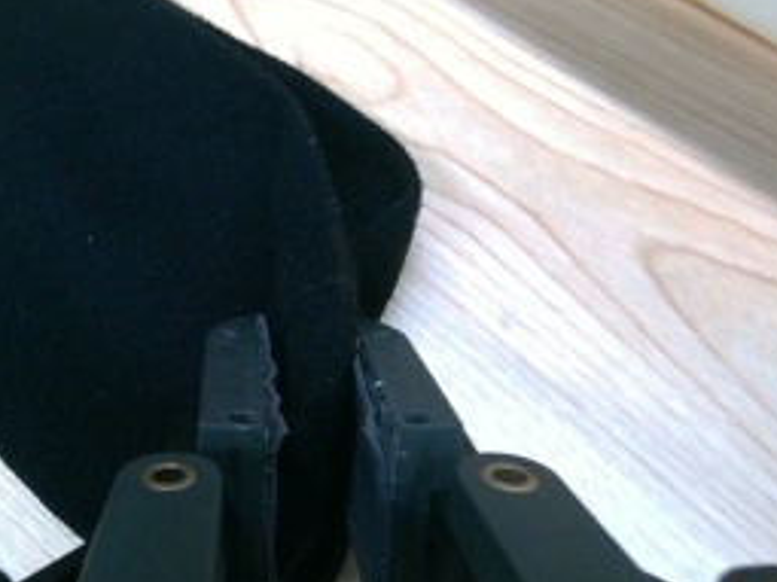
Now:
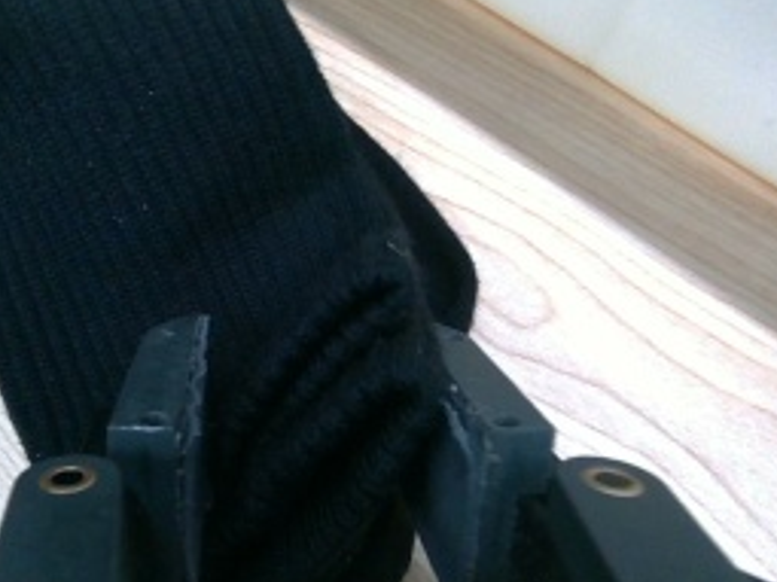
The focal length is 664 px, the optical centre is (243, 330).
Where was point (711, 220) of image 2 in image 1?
[562, 0]
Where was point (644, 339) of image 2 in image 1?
[487, 109]
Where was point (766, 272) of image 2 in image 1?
[610, 44]
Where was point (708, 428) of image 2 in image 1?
[541, 185]
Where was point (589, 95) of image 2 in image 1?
out of view
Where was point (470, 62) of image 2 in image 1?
out of view
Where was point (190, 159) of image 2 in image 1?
out of view
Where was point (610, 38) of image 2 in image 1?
out of view
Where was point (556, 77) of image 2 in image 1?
out of view
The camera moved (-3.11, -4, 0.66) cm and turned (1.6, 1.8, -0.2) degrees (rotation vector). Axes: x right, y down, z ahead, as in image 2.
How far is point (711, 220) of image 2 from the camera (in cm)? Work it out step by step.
Match in image 1: (562, 0)
Lens distortion: small
Without the rotation = (562, 0) rotated by (-1.6, -1.8, 0.2) degrees = (534, 28)
Shift in y = 28 - 220 = -192 px
Pixels from centre = 28 - 330 = -302 px
Depth = (focal length · move down - pixels from centre · move ahead) / shift = (664 · (-4) - (-302) · 0.66) / (-192) = (-2656 - (-199.32)) / (-192) = -2456.68 / (-192) = 12.8 cm
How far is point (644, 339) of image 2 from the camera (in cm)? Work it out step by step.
Match in image 1: (487, 109)
Lens distortion: small
Without the rotation = (487, 109) rotated by (-1.6, -1.8, 0.2) degrees = (462, 132)
Shift in y = 132 - 339 = -207 px
Pixels from centre = 132 - 330 = -198 px
Depth = (focal length · move down - pixels from centre · move ahead) / shift = (664 · (-4) - (-198) · 0.66) / (-207) = (-2656 - (-130.68)) / (-207) = -2525.32 / (-207) = 12.2 cm
